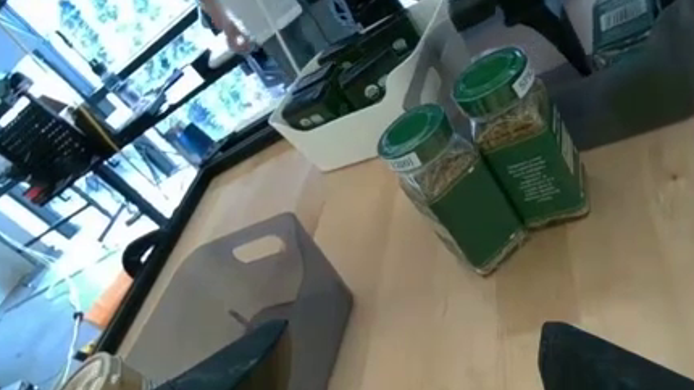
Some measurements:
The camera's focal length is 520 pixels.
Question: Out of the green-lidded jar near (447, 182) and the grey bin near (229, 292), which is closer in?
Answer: The green-lidded jar

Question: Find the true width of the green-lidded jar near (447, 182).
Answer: About 4.5 cm

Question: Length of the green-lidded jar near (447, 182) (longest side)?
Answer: About 11.1 cm

